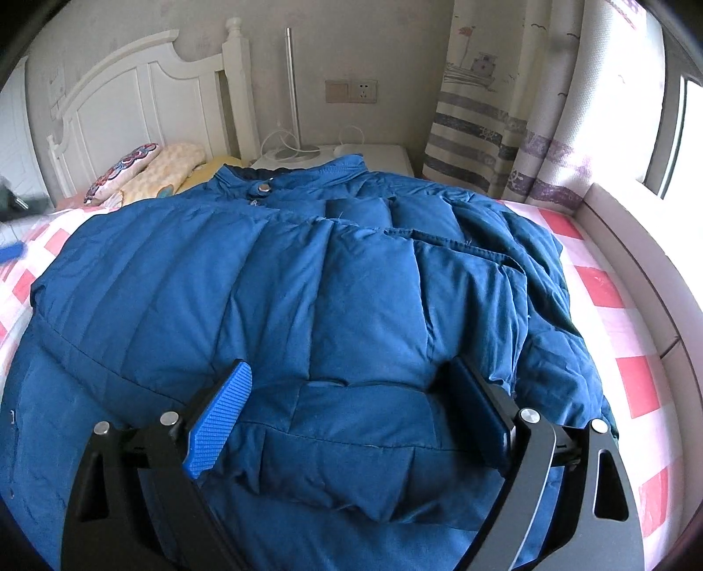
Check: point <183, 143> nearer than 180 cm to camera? Yep.
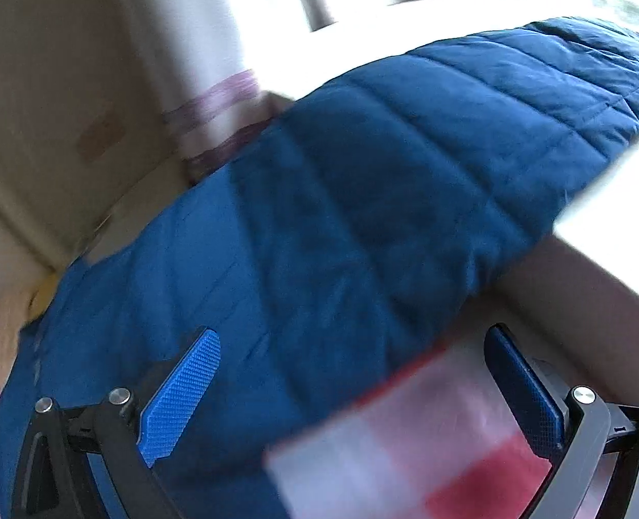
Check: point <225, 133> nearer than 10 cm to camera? Nope.
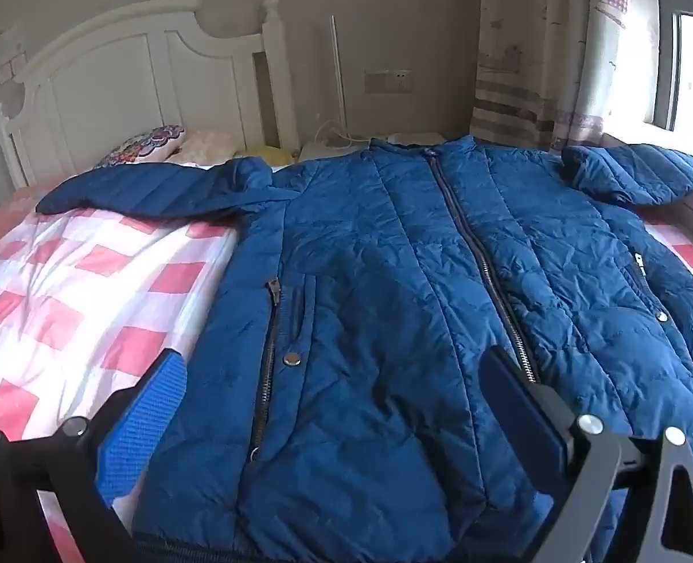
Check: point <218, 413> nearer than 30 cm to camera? Yep.
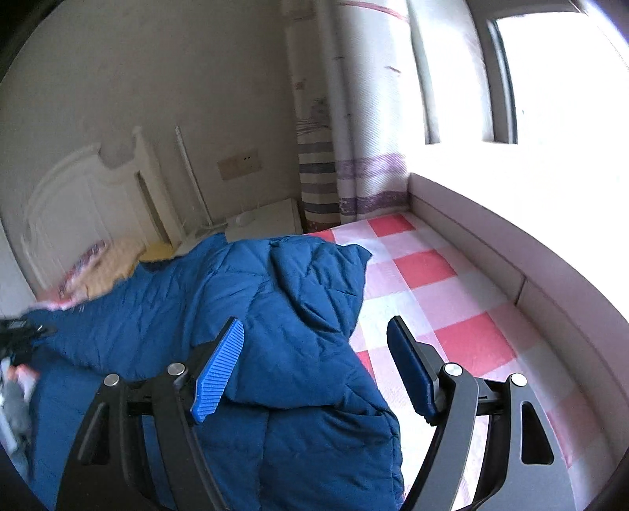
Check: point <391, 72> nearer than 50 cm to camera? Yep.
